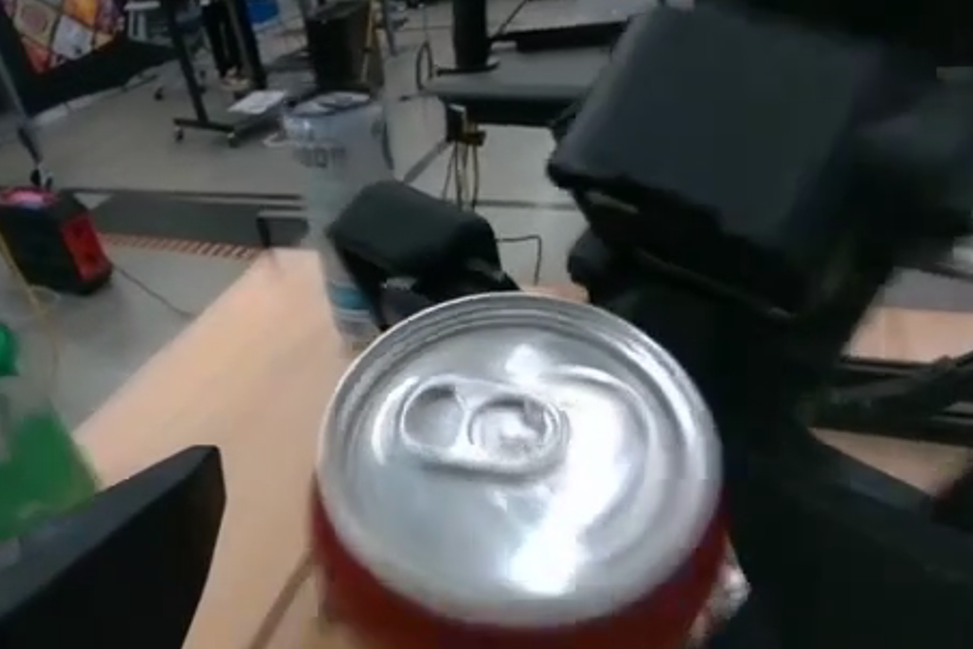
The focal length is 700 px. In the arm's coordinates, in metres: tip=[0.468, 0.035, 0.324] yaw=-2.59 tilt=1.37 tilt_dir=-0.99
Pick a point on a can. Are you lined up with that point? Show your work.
Can: pixel (516, 512)
Going straight down, the gripper lands at: (474, 478)
Offset right in the picture ≈ 0.005 m
Offset up in the picture ≈ -0.013 m
Picture right, in the arm's axes = (cos(yaw), sin(yaw)) = (cos(-2.59), sin(-2.59)) = (-0.852, -0.524)
Picture up, in the arm's axes = (-sin(yaw), cos(yaw)) = (0.524, -0.852)
Move = offset right × picture right + offset up × picture up = 0.005 × (-0.852, -0.524) + (-0.013) × (0.524, -0.852) = (-0.011, 0.008) m
New position = tip + move = (0.468, 0.035) + (-0.011, 0.008) = (0.457, 0.043) m
Distance to move = √((-0.011)² + 0.008²) = 0.014 m
Lined up (within 0.02 m)? 0.014 < 0.02, so yes
